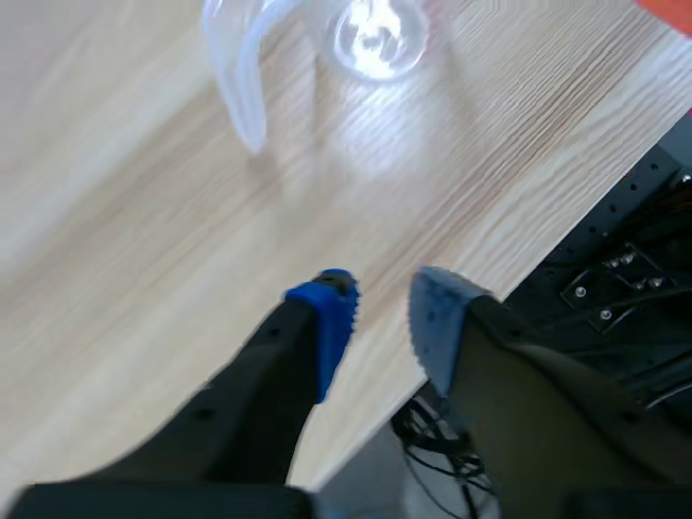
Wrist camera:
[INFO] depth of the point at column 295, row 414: 11 cm
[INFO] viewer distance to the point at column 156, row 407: 22 cm
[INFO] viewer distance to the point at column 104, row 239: 24 cm
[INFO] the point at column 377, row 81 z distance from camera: 23 cm
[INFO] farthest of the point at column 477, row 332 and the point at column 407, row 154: the point at column 407, row 154
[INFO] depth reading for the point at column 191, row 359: 22 cm
